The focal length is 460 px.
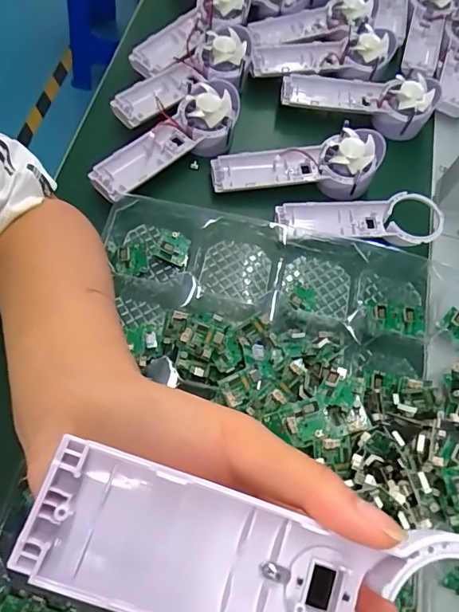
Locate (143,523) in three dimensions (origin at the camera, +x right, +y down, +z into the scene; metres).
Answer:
(-0.028, 0.071, 0.150)

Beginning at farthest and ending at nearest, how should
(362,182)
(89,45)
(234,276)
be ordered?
(89,45) > (362,182) > (234,276)

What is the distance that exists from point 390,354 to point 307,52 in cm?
37.6

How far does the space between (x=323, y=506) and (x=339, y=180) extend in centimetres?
39.0

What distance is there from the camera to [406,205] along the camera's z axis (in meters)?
0.484

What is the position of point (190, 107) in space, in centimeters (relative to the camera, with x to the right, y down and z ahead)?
(-4.1, -21.3, 49.1)

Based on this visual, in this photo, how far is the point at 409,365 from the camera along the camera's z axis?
0.426 metres

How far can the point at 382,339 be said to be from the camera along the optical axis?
0.421 metres

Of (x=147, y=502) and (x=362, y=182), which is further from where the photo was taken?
(x=362, y=182)

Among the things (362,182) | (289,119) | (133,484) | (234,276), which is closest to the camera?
(133,484)

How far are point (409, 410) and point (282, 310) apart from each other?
0.443 feet

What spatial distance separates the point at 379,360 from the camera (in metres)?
0.422

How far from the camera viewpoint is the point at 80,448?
147mm

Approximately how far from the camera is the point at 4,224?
0.319 meters

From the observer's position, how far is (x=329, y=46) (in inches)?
21.95

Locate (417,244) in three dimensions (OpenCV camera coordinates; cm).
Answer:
(19.1, -6.3, 46.5)

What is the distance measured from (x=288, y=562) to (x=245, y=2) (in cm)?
59.0

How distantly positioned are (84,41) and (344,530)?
151.7 centimetres

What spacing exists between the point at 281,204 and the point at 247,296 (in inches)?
4.37

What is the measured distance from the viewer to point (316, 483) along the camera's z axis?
153mm

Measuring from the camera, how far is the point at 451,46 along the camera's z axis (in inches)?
23.02
